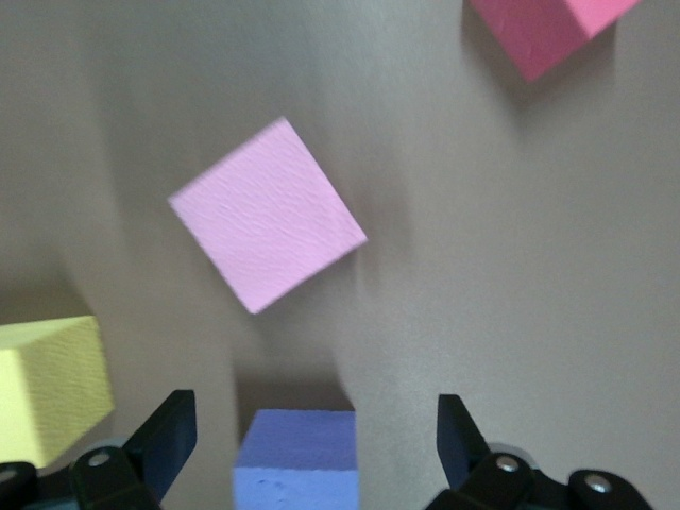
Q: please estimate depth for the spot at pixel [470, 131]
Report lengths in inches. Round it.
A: About 9 inches
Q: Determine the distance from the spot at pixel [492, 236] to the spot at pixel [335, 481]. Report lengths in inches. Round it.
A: About 6 inches
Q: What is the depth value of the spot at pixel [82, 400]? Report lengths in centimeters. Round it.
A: About 22 centimeters
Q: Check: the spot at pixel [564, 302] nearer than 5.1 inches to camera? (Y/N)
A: N
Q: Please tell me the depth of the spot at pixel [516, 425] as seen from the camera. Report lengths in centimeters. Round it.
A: About 25 centimeters
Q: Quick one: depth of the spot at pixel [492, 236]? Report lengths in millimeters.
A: About 235 millimeters
